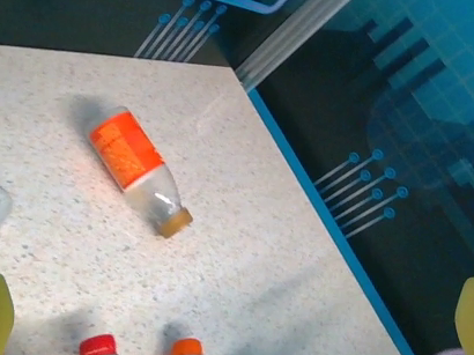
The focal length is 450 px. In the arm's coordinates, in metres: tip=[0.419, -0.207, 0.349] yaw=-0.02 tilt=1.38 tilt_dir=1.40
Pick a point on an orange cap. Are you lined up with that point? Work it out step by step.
Orange cap: at (186, 347)
Going straight down, the gripper lands: below the picture
Error right in the picture ~ 0.188 m
Error up in the picture ~ 0.143 m
Picture right, in the arm's axes = (cos(yaw), sin(yaw)) = (cos(-0.02), sin(-0.02)) = (1.000, -0.020)
Picture up, in the arm's axes = (-sin(yaw), cos(yaw)) = (0.020, 1.000)
Move = error right * picture right + error up * picture up = 0.188 * (1.000, -0.020) + 0.143 * (0.020, 1.000) = (0.191, 0.139) m
Target = tip + move = (0.419, -0.207) + (0.191, 0.139) = (0.610, -0.068) m
Distance to move = sqrt(0.191**2 + 0.139**2) = 0.236 m
Lined up (within 0.02 m)? 0.236 >= 0.02, so no
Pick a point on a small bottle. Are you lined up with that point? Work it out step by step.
Small bottle: at (117, 137)
Going straight down, the gripper lands: below the picture
Error right in the picture ~ 0.053 m
Error up in the picture ~ 0.327 m
Picture right, in the arm's axes = (cos(yaw), sin(yaw)) = (cos(-0.02), sin(-0.02)) = (1.000, -0.020)
Picture up, in the arm's axes = (-sin(yaw), cos(yaw)) = (0.020, 1.000)
Move = error right * picture right + error up * picture up = 0.053 * (1.000, -0.020) + 0.327 * (0.020, 1.000) = (0.060, 0.326) m
Target = tip + move = (0.419, -0.207) + (0.060, 0.326) = (0.479, 0.119) m
Distance to move = sqrt(0.060**2 + 0.326**2) = 0.331 m
Lined up (within 0.02 m)? 0.331 >= 0.02, so no
